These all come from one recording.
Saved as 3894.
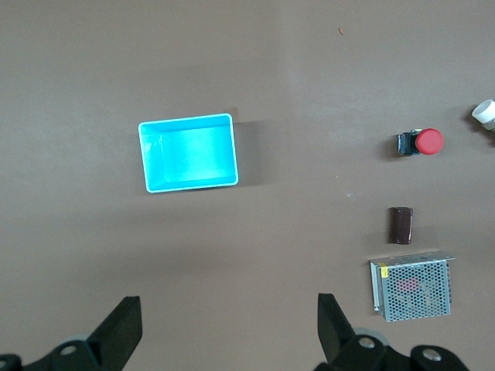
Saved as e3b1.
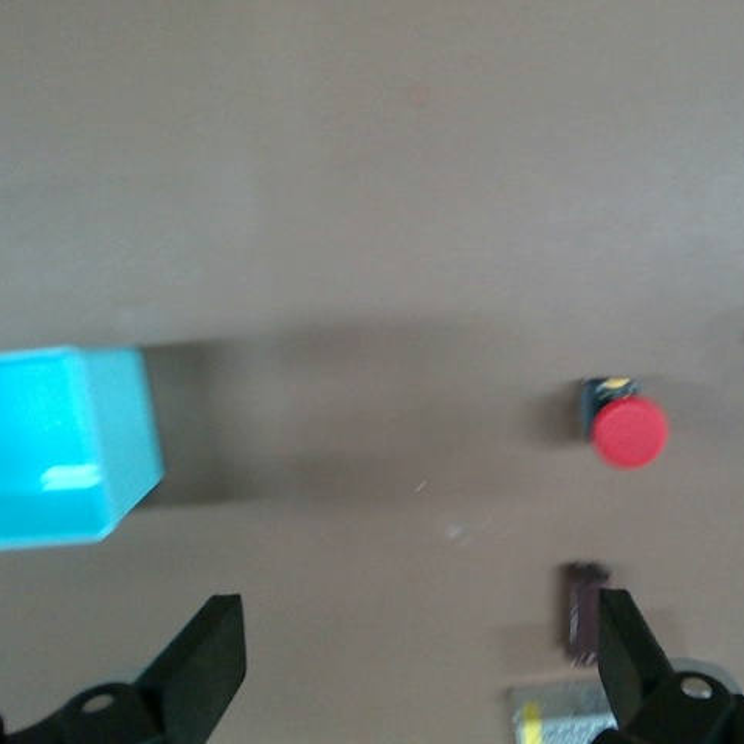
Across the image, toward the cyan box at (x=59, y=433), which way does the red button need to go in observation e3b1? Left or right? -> left
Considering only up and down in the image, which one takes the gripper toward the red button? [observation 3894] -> up
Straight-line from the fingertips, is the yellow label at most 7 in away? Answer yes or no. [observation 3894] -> no
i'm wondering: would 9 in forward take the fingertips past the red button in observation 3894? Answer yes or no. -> no
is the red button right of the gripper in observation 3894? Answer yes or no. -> yes
